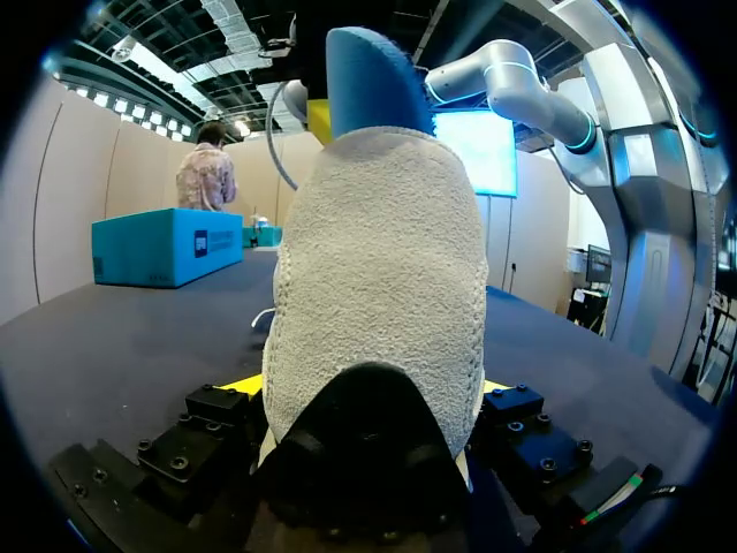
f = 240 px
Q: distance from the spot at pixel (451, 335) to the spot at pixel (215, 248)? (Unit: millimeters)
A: 572 millimeters
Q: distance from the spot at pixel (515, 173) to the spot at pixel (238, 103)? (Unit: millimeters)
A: 4896 millimeters
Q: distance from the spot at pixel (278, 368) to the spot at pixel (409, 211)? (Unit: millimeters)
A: 66 millimeters
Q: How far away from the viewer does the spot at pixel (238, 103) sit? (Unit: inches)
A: 130.4 inches
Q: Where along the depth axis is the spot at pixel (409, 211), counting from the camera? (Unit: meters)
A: 0.076 meters
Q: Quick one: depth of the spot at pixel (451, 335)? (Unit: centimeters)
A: 6.9 centimeters
